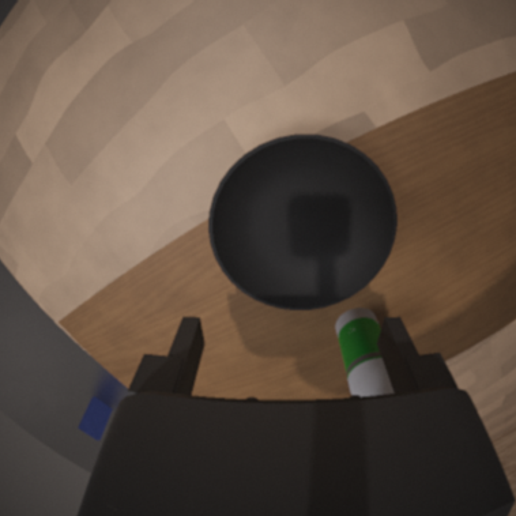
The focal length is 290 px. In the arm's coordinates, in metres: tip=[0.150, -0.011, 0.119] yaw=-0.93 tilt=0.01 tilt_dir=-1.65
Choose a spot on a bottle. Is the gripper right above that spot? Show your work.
Bottle: at (362, 353)
Where the gripper would land: (286, 247)
Error right in the image ~ 0.064 m
Error up in the image ~ -0.069 m
Image right, in the arm's axes = (cos(yaw), sin(yaw)) = (cos(-0.93), sin(-0.93)) = (0.598, -0.802)
Image up, in the arm's axes = (-sin(yaw), cos(yaw)) = (0.802, 0.598)
Move = error right * image right + error up * image up = 0.064 * (0.598, -0.802) + (-0.069) * (0.802, 0.598) = (-0.017, -0.093) m
Target = tip + move = (0.150, -0.011) + (-0.017, -0.093) = (0.133, -0.104) m
Length of the move = sqrt((-0.017)**2 + (-0.093)**2) = 0.095 m
Lined up (within 0.02 m)? 0.095 >= 0.02, so no
